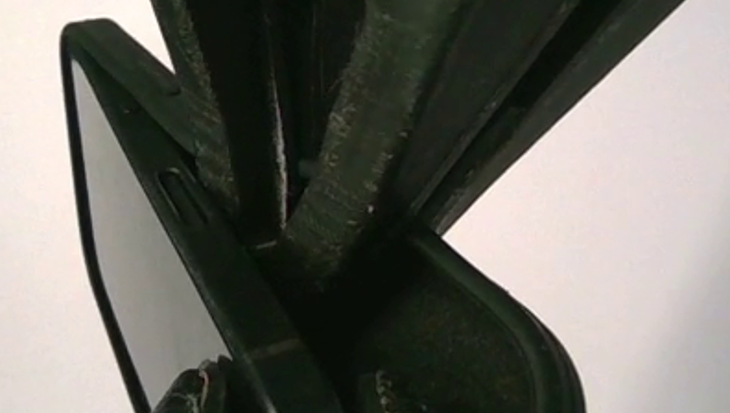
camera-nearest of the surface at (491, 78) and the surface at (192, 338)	the surface at (491, 78)
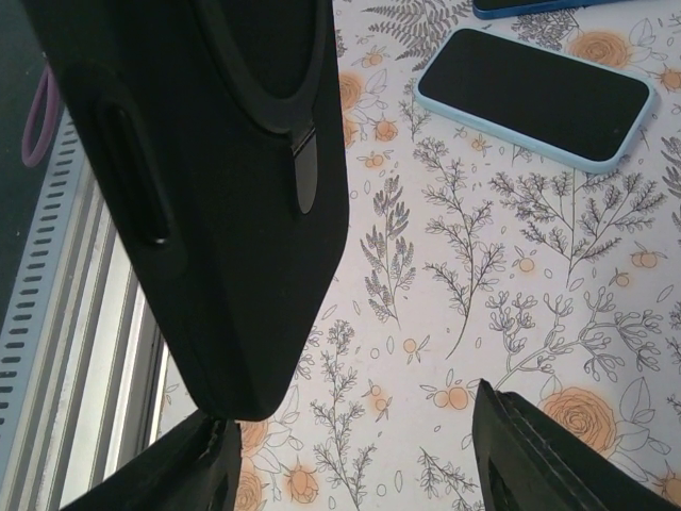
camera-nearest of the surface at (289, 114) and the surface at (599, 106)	the surface at (289, 114)
